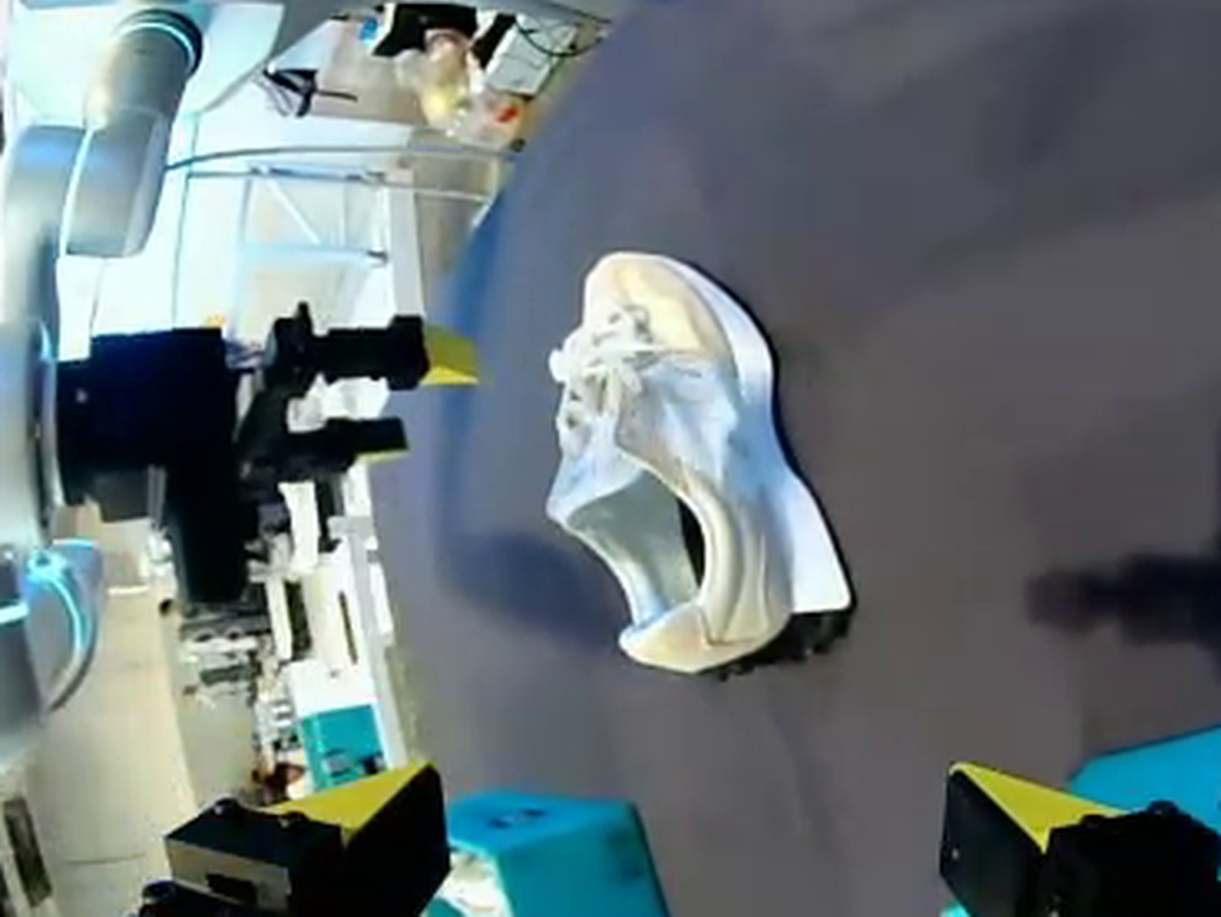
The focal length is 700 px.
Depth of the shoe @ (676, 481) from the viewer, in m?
Around 0.353 m.

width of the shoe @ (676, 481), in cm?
Around 14.1 cm.

